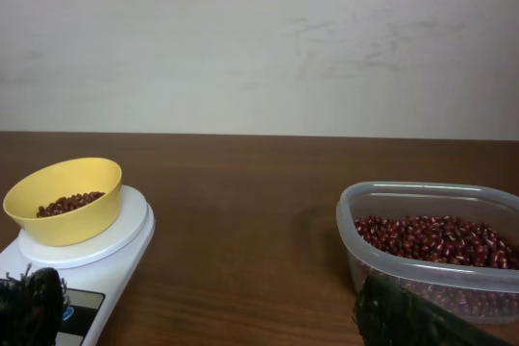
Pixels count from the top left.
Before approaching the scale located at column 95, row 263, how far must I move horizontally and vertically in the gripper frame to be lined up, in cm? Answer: Left by 11.9cm / down by 14.1cm
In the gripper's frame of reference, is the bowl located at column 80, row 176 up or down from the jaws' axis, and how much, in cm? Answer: Down by 9.2cm
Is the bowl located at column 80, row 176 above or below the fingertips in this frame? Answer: Above
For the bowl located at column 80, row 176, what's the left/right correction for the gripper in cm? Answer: Left by 16.6cm
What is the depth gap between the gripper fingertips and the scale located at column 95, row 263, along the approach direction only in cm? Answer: 17.2cm
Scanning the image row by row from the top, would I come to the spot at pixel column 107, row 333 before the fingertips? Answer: No
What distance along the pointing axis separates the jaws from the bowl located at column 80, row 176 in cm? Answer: 27.3cm
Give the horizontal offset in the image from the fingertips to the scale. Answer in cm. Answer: Left by 11.9cm
